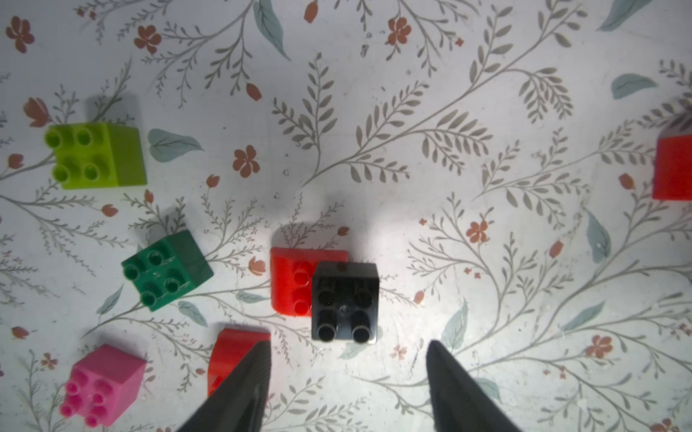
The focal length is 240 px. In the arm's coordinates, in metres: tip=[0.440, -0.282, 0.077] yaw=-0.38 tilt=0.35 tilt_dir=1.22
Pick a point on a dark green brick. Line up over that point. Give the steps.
Dark green brick: at (164, 269)
Spot straight below the gripper: (346, 323)
Gap right in the image: about -0.101 m
Gap up in the image: about 0.018 m
Image right, in the arm's axes = (cos(yaw), sin(yaw)) = (cos(-0.38), sin(-0.38)) = (0.929, -0.371)
Image up, in the arm's axes = (-sin(yaw), cos(yaw)) = (0.371, 0.929)
Move = gap right * image right + gap up * image up = -0.101 * (0.929, -0.371) + 0.018 * (0.371, 0.929) = (-0.087, 0.054) m
New position = tip + move = (0.440, -0.282) + (-0.087, 0.054) = (0.353, -0.228) m
Distance to move = sqrt((-0.087)^2 + 0.054^2) = 0.102 m
Lined up already (within 0.02 m)? 0.102 >= 0.02, so no
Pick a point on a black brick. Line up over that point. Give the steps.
Black brick: at (345, 299)
Spot straight below the gripper: (346, 323)
Gap right in the image: about 0.000 m
Gap up in the image: about 0.011 m
Image right, in the arm's axes = (cos(yaw), sin(yaw)) = (cos(-0.38), sin(-0.38)) = (0.929, -0.371)
Image up, in the arm's axes = (-sin(yaw), cos(yaw)) = (0.371, 0.929)
Move = gap right * image right + gap up * image up = 0.000 * (0.929, -0.371) + 0.011 * (0.371, 0.929) = (0.004, 0.010) m
New position = tip + move = (0.440, -0.282) + (0.004, 0.010) = (0.444, -0.272) m
Distance to move = sqrt(0.004^2 + 0.010^2) = 0.011 m
Lined up already (within 0.02 m)? 0.011 < 0.02, so yes
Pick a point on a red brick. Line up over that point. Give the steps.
Red brick: at (291, 279)
Spot straight below the gripper: (346, 323)
Gap right in the image: about -0.030 m
Gap up in the image: about 0.013 m
Image right, in the arm's axes = (cos(yaw), sin(yaw)) = (cos(-0.38), sin(-0.38)) = (0.929, -0.371)
Image up, in the arm's axes = (-sin(yaw), cos(yaw)) = (0.371, 0.929)
Move = gap right * image right + gap up * image up = -0.030 * (0.929, -0.371) + 0.013 * (0.371, 0.929) = (-0.023, 0.023) m
New position = tip + move = (0.440, -0.282) + (-0.023, 0.023) = (0.417, -0.259) m
Distance to move = sqrt((-0.023)^2 + 0.023^2) = 0.033 m
Lined up already (within 0.02 m)? 0.033 >= 0.02, so no
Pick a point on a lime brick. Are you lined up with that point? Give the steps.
Lime brick: at (96, 155)
Spot straight below the gripper: (346, 323)
Gap right in the image: about -0.131 m
Gap up in the image: about 0.076 m
Image right, in the arm's axes = (cos(yaw), sin(yaw)) = (cos(-0.38), sin(-0.38)) = (0.929, -0.371)
Image up, in the arm's axes = (-sin(yaw), cos(yaw)) = (0.371, 0.929)
Move = gap right * image right + gap up * image up = -0.131 * (0.929, -0.371) + 0.076 * (0.371, 0.929) = (-0.094, 0.119) m
New position = tip + move = (0.440, -0.282) + (-0.094, 0.119) = (0.346, -0.163) m
Distance to move = sqrt((-0.094)^2 + 0.119^2) = 0.152 m
Lined up (within 0.02 m)? 0.152 >= 0.02, so no
